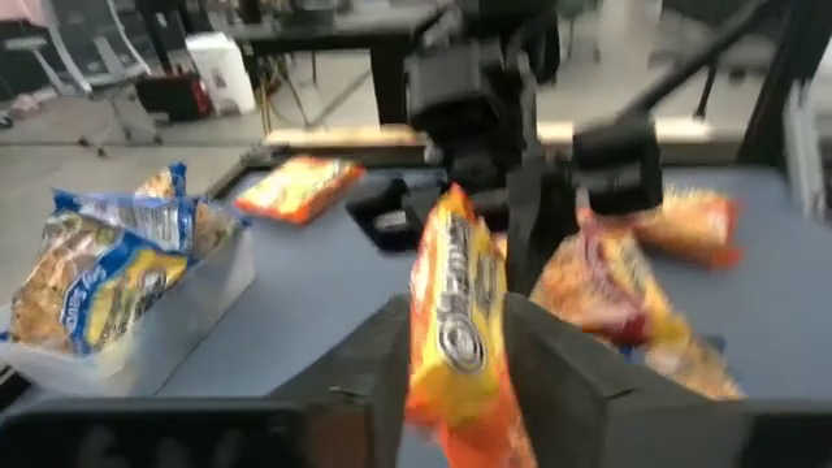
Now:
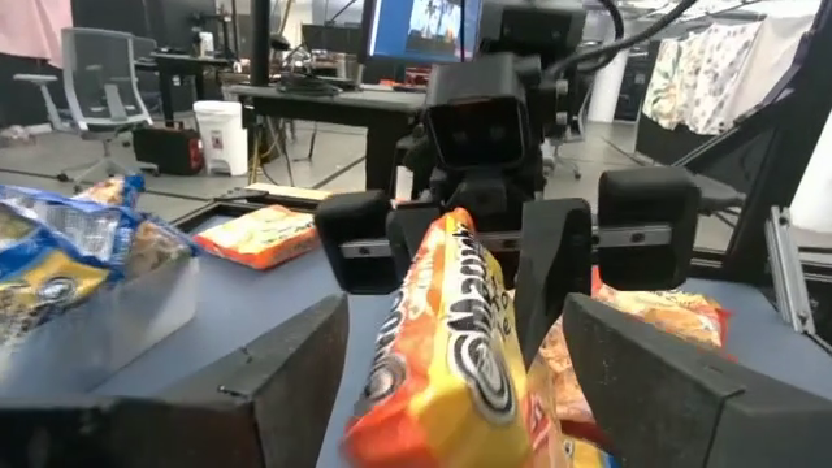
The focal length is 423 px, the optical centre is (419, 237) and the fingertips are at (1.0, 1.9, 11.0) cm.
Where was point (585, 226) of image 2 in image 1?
[562, 185]
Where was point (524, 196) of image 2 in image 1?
[512, 157]
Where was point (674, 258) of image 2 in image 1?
[647, 194]
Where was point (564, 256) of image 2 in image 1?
[548, 210]
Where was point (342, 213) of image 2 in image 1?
[366, 204]
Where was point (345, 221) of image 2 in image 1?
[369, 208]
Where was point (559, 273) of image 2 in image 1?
[547, 222]
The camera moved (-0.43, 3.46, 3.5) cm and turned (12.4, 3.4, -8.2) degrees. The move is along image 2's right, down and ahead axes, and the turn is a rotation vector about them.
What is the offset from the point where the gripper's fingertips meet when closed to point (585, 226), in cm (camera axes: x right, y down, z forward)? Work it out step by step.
Match in image 1: (562, 185)
Lens distortion: small
Without the rotation = (562, 185) rotated by (-12.4, -3.4, 8.2) degrees = (534, 296)
Shift in y = 296 - 226 = 70 px
Pixels from centre = 296 - 237 = 59 px
Depth = (focal length * move down - pixels from centre * move ahead) / shift = (423 * 3.46 - 59 * 3.5) / 70 = (1463.58 - 206.5) / 70 = 1257.08 / 70 = 18.0 cm
Right of the camera = (x - centre x) * depth / focal length = (585 - 419) * 18.0 / 423 = 7.1 cm
Down from the camera = (y - centre y) * depth / focal length = (226 - 237) * 18.0 / 423 = -0.5 cm
Offset = (right, down, depth) - fingertips = (7.1, -0.5, 18.0) - (1.0, 1.9, 11.0) = (6.1, -2.4, 7.0) cm
Between the fingers? no
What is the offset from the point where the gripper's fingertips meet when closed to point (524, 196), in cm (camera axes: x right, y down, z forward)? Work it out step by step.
Match in image 1: (512, 157)
Lens distortion: small
Without the rotation = (512, 157) rotated by (-12.4, -3.4, 8.2) degrees = (489, 261)
Shift in y = 261 - 196 = 65 px
Pixels from centre = 261 - 237 = 24 px
Depth = (focal length * move down - pixels from centre * move ahead) / shift = (423 * 3.46 - 24 * 3.5) / 65 = (1463.58 - 84) / 65 = 1379.58 / 65 = 21.2 cm
Right of the camera = (x - centre x) * depth / focal length = (524 - 419) * 21.2 / 423 = 5.3 cm
Down from the camera = (y - centre y) * depth / focal length = (196 - 237) * 21.2 / 423 = -2.1 cm
Offset = (right, down, depth) - fingertips = (5.3, -2.1, 21.2) - (1.0, 1.9, 11.0) = (4.3, -4.0, 10.2) cm
Between the fingers? no
